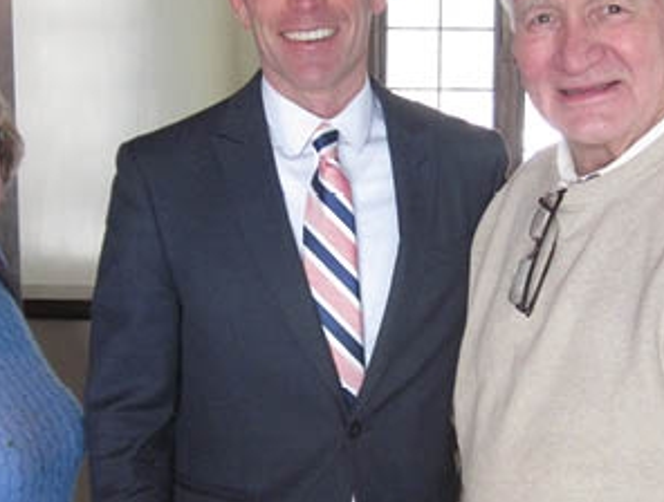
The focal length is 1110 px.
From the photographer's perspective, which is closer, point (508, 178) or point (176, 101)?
point (508, 178)

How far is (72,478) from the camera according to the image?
142 centimetres

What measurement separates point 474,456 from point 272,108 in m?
0.55

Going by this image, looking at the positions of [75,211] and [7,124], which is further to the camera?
[75,211]

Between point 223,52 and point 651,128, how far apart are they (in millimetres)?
5453

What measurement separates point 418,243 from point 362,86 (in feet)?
0.81

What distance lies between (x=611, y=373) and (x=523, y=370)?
102 mm

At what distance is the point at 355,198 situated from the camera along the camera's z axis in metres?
1.52

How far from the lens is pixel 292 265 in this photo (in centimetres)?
144

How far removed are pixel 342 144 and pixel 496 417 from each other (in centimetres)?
46

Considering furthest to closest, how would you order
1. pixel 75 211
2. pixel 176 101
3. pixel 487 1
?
pixel 487 1
pixel 176 101
pixel 75 211

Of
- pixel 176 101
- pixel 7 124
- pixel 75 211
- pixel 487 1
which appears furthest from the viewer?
pixel 487 1

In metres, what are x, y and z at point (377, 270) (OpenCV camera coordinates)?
(0.06, 0.03, 1.49)

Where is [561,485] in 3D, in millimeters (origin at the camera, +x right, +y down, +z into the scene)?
(243, 249, 1190)

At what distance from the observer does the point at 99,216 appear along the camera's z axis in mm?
3698

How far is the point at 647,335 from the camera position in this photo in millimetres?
1143

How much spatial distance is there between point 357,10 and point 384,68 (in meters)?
6.18

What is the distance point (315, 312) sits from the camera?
143cm

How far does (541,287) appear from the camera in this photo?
127 centimetres

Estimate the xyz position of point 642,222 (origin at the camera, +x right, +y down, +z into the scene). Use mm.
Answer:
(323, -28, 1203)

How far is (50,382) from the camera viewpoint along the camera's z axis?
4.73ft

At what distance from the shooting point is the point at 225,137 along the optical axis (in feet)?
4.94

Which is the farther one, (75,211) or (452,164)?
(75,211)
